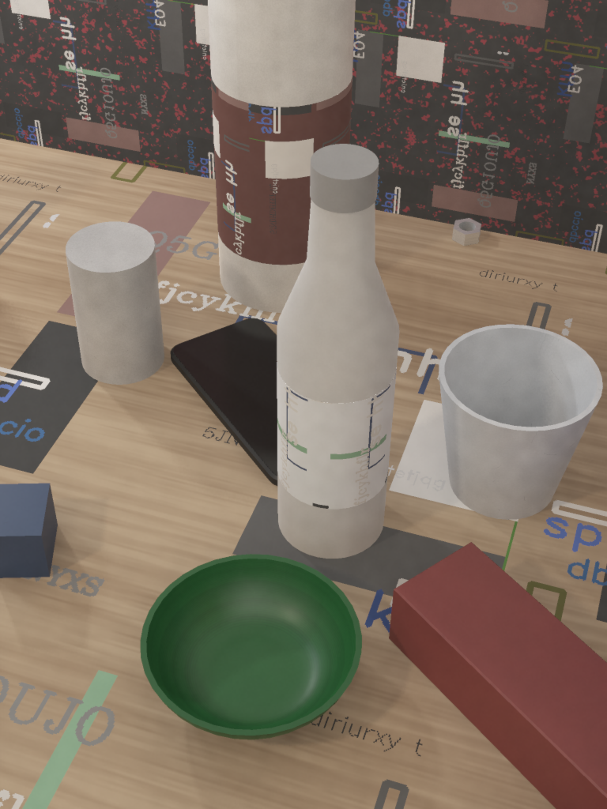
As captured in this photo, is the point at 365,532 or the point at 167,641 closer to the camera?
the point at 167,641

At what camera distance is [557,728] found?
53.6 cm

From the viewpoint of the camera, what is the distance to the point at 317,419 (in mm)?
593

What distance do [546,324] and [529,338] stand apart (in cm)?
13.9

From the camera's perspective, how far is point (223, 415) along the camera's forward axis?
73.5cm

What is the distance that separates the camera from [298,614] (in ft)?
2.03

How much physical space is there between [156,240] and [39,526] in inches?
12.38

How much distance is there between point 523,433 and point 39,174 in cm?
50.0

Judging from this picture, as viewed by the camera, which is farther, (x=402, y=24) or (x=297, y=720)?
(x=402, y=24)

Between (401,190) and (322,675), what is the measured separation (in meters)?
0.61

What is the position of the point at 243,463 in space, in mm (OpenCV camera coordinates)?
(-36, 35, 715)

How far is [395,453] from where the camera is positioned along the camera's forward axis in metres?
0.72

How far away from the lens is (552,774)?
1.776ft

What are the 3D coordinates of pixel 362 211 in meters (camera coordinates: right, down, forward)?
(0.026, -0.085, 0.531)

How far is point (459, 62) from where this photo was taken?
3.284ft

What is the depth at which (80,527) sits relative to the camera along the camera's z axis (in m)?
0.68

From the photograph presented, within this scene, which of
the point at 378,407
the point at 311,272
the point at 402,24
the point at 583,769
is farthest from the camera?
the point at 402,24
